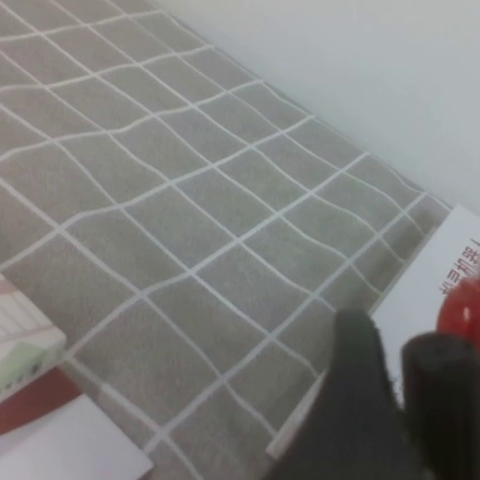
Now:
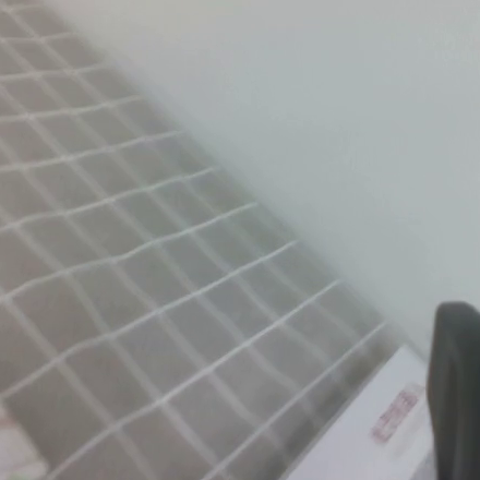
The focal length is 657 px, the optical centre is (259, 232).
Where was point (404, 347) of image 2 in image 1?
[458, 205]
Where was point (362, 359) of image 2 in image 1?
[410, 226]
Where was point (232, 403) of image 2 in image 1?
[274, 272]
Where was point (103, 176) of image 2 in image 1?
[85, 51]
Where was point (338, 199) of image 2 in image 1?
[359, 57]
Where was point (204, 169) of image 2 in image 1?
[200, 49]
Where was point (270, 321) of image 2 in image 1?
[302, 191]
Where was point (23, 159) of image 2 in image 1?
out of view
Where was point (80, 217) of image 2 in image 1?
[65, 90]
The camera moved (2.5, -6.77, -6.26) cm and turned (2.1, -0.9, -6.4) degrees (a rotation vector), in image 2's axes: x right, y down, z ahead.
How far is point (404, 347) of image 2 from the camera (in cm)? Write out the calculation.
In image 1: (458, 205)
Lens distortion: small
Corrected for the turn = (458, 205) rotated by (-2.1, 0.9, 6.4) degrees = (470, 252)
Parallax in y = 252 - 347 = -95 px
Pixels from centre = 252 - 232 = 20 px
Depth = (focal length * move down - pixels from centre * move ahead) / parallax = (657 * (-6.77) - 20 * (-6.26)) / (-95) = (-4447.89 - (-125.2)) / (-95) = -4322.69 / (-95) = 45.5 cm
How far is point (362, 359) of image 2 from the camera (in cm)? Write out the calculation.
In image 1: (410, 226)
Lens distortion: small
Corrected for the turn = (410, 226) rotated by (-2.1, 0.9, 6.4) degrees = (419, 268)
Parallax in y = 268 - 359 = -91 px
Pixels from centre = 268 - 232 = 36 px
Depth = (focal length * move down - pixels from centre * move ahead) / parallax = (657 * (-6.77) - 36 * (-6.26)) / (-91) = (-4447.89 - (-225.36)) / (-91) = -4222.53 / (-91) = 46.4 cm
